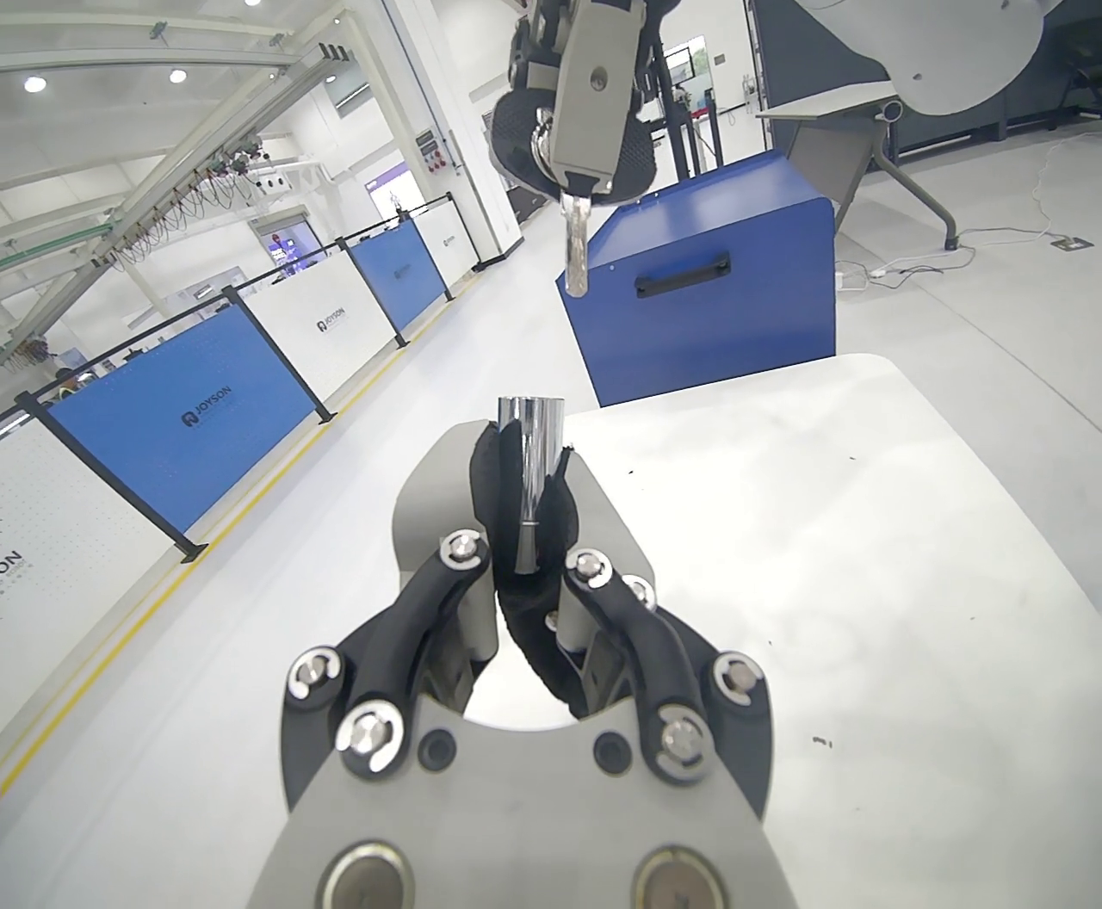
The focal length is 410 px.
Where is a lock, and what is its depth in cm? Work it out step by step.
Pixel: (530, 448)
Opposite edges: (524, 569), (531, 397)
Span in pixels = sqrt((531 - 524)^2 + (569 - 397)^2) = 172 px
Physical span: about 4.8 cm
Depth = focal length * physical span / span in pixels = 410 * 4.8 / 172 = 11.4 cm
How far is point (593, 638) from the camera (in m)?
0.083
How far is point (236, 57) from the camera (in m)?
3.595
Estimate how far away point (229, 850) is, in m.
0.944
